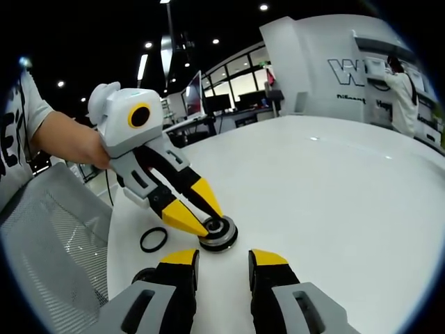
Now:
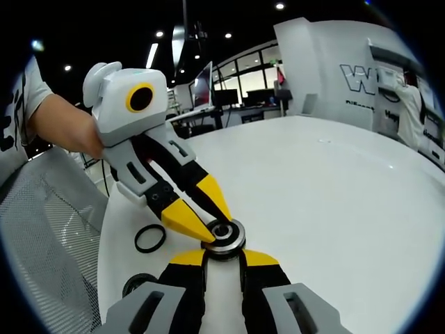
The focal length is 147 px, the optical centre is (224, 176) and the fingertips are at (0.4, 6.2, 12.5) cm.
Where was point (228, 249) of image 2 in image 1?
[221, 241]
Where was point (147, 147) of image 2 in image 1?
[148, 156]
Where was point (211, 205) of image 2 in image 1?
[205, 204]
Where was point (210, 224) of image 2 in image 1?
[204, 221]
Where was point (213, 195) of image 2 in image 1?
[205, 195]
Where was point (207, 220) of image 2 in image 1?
[201, 217]
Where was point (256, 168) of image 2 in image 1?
[247, 170]
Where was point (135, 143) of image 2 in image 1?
[137, 154]
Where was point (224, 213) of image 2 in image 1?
[216, 211]
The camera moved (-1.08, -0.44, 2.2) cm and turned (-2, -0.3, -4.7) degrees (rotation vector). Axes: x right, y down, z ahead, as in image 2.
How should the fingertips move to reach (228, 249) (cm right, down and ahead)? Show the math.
Same point in image 1: (221, 241)
Lens distortion: too large to triangulate
Estimated depth ≈ 11.2 cm
Right of the camera ≈ 0.4 cm
Down from the camera ≈ 6.0 cm
From the fingertips = (right, down, depth) - fingertips = (0.4, 6.0, 11.2) - (0.4, 6.2, 12.5) = (0.0, -0.2, -1.3) cm
If I closed now, would that point be between the fingertips? yes
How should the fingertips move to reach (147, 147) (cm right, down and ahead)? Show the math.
Same point in image 1: (148, 156)
Lens distortion: too large to triangulate
Estimated depth ≈ 14.6 cm
Right of the camera ≈ -8.5 cm
Down from the camera ≈ -3.3 cm
From the fingertips = (right, down, depth) - fingertips = (-8.5, -3.3, 14.6) - (0.4, 6.2, 12.5) = (-8.9, -9.5, 2.1) cm
If I closed now, would that point be between the fingertips? no
